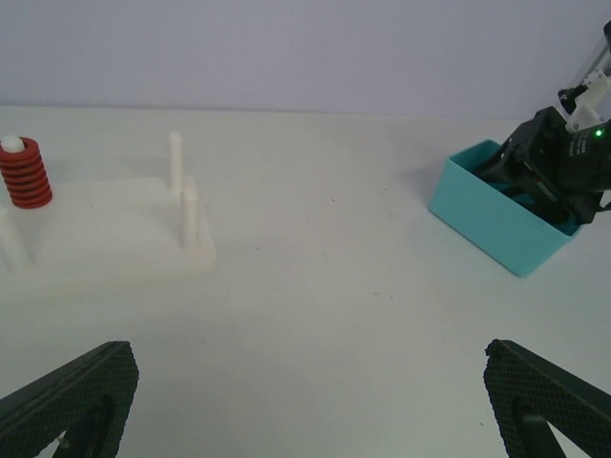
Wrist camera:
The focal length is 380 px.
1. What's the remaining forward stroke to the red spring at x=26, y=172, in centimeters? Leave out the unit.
21.1
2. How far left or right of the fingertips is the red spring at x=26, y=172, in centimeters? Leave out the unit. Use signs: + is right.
-21.9
